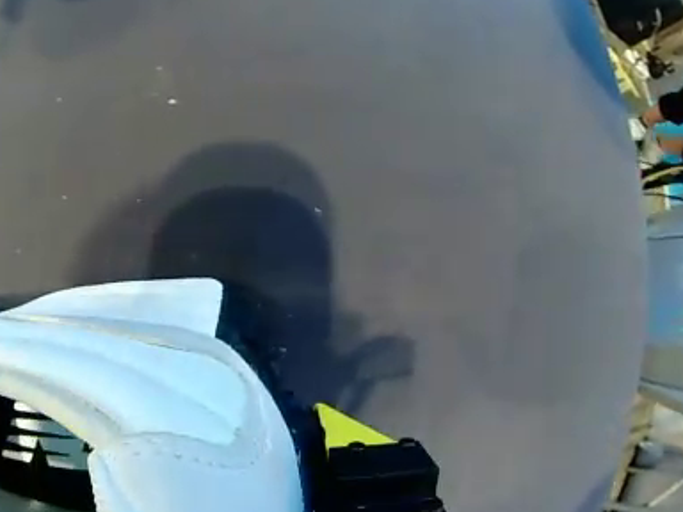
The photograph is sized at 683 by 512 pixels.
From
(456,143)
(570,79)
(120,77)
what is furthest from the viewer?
(570,79)

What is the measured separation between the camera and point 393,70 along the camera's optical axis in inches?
6.38

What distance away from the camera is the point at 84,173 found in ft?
0.405

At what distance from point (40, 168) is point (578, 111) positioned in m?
0.301

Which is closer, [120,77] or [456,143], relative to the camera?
[120,77]

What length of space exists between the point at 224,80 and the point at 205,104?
1.4 cm

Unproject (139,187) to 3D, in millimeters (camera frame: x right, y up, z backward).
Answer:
(-78, 27, -130)

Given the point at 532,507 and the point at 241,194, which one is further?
the point at 532,507

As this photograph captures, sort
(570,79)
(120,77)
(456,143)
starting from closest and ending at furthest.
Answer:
(120,77)
(456,143)
(570,79)

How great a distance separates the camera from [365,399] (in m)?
0.151

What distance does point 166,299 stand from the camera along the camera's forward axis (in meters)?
0.111

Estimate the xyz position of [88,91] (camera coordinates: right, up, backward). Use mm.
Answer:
(-106, 73, -124)

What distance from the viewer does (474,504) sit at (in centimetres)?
16.7

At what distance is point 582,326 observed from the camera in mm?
189

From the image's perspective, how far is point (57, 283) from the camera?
11.9 cm

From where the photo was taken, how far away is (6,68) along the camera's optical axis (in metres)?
0.111

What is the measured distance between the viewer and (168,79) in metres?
0.134

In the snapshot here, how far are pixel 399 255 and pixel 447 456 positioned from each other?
0.102 m

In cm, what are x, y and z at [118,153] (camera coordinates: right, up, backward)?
(-8.8, 4.2, -12.8)

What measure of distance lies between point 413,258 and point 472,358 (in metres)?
0.056

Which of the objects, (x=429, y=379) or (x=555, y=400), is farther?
(x=555, y=400)

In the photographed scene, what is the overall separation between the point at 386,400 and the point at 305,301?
0.057 metres

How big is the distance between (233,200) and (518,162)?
14.4cm
